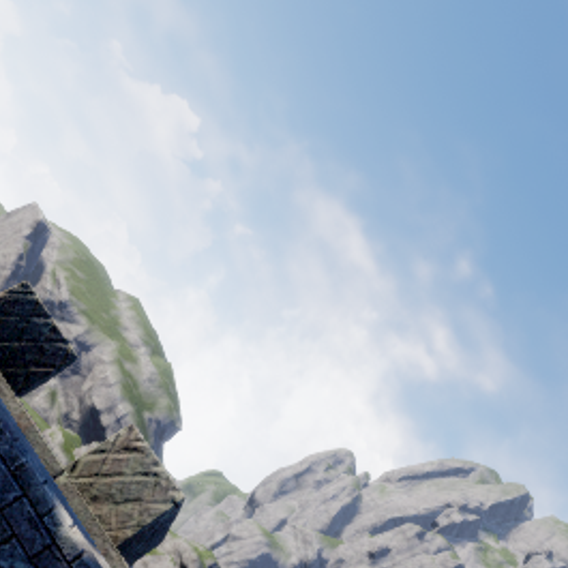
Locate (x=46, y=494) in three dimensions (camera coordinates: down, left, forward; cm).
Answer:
(157, 170, 524)

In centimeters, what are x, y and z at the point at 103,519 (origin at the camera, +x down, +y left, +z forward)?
(315, 229, 926)

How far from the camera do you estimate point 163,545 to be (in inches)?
2873

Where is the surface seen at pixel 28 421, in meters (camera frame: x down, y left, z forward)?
(1.88, 3.31, 9.59)

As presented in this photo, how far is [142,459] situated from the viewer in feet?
31.8

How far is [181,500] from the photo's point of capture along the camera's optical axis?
944 centimetres

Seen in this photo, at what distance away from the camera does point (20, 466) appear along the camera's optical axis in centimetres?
533

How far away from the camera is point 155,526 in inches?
372

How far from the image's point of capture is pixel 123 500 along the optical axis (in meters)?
9.40

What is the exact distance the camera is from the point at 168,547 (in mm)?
72588

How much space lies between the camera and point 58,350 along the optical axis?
34.2ft

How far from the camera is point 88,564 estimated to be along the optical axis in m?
4.99
